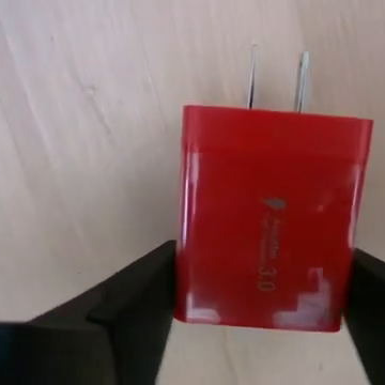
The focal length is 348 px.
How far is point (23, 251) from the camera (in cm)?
11.6
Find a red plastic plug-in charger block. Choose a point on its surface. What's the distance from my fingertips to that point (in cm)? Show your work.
Where the fingertips would meet: at (255, 256), depth ≈ 11.0 cm
Red plastic plug-in charger block: at (268, 215), depth ≈ 8.5 cm
Forward = object depth − fingertip depth = 8.5 − 11.0 = -2.5 cm
Right of the fingertips ≈ 0.1 cm
Down from the fingertips ≈ -1.4 cm
Total distance = √(forward² + right² + down²) = √((-2.5)² + 0.1² + (-1.4)²) = 2.9 cm
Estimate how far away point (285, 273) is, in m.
0.088
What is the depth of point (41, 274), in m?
0.118
